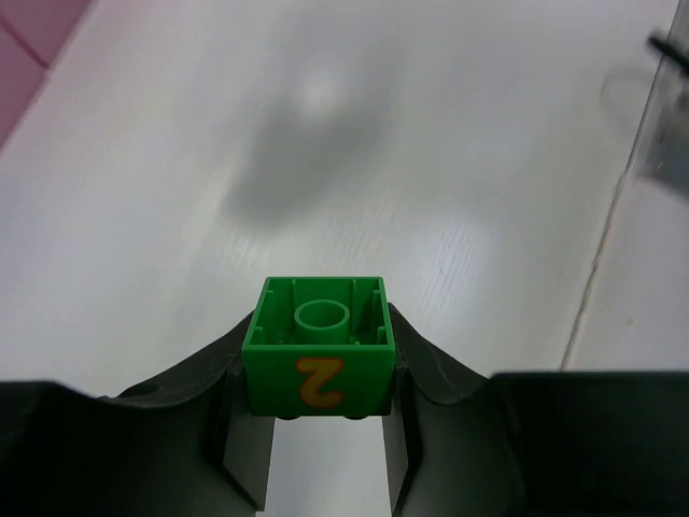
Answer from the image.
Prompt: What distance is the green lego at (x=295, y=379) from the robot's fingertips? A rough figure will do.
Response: 59 mm

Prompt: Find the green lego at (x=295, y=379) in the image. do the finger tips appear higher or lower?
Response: higher

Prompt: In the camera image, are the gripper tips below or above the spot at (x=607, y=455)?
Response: above

